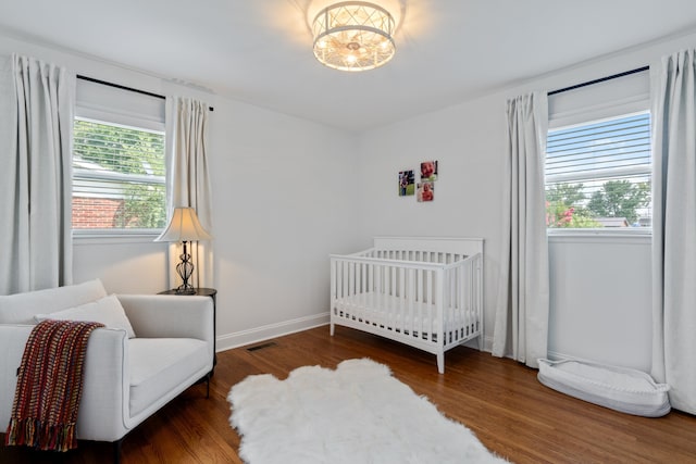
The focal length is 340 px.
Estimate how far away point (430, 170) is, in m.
3.521
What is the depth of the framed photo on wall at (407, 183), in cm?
373.7
